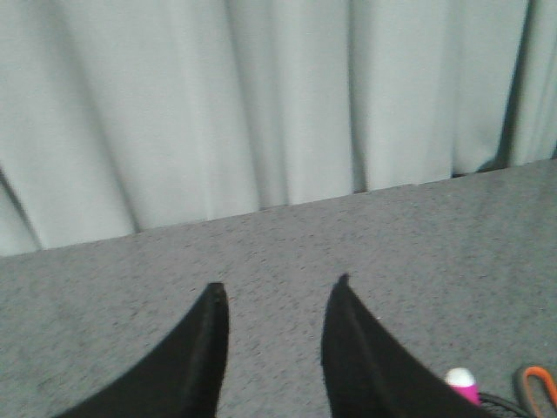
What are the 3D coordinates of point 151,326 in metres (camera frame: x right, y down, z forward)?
(-0.121, 0.128, 0.411)

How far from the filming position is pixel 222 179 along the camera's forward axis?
0.508m

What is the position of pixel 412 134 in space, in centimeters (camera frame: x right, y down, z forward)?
(17.1, -7.4, 55.4)

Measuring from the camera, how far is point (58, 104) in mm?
412

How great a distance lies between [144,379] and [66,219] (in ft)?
1.538

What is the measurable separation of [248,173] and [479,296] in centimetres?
28.3

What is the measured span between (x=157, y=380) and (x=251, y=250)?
16.90 inches

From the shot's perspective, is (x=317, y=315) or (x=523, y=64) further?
(x=523, y=64)

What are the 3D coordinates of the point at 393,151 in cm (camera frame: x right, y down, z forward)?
(15.1, -5.2, 56.6)

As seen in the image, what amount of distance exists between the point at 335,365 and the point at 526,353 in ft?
1.214

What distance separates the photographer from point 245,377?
1.205 ft

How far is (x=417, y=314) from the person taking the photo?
42.0 cm

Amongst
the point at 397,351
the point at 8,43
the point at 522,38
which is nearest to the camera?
the point at 397,351

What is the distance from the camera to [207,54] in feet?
1.354

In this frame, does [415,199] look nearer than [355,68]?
No

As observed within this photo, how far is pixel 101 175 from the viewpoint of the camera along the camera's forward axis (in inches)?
18.52

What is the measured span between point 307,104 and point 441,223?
22.4cm

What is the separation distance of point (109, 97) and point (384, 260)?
0.347 m

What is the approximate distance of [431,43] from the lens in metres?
0.482

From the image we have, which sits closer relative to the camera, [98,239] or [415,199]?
[98,239]

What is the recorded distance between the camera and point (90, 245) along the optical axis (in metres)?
0.505

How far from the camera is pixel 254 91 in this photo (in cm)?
48.3

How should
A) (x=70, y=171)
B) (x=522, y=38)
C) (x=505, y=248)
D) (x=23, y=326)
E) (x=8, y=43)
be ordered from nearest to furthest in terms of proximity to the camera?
(x=8, y=43) → (x=23, y=326) → (x=70, y=171) → (x=505, y=248) → (x=522, y=38)
